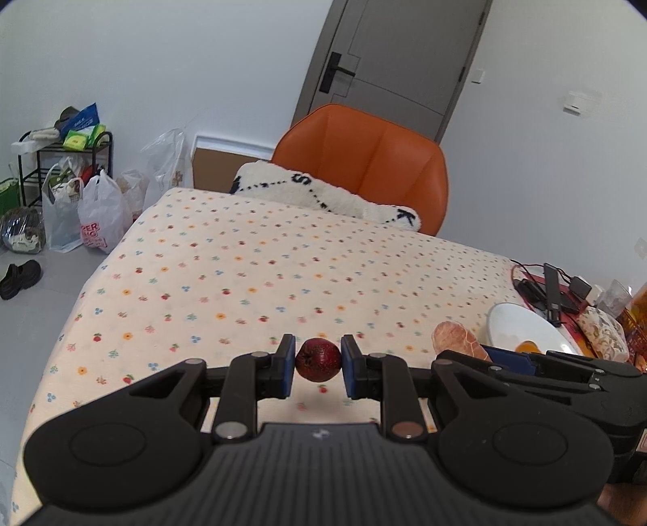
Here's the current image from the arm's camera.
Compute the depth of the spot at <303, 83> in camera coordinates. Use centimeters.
135.1 cm
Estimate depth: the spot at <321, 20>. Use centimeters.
113.7 cm
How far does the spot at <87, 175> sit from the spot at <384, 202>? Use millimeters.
1467 mm
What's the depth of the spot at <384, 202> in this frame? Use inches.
31.1 in
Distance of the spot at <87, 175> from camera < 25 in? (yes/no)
no
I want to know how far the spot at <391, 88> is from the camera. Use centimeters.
141.4 cm
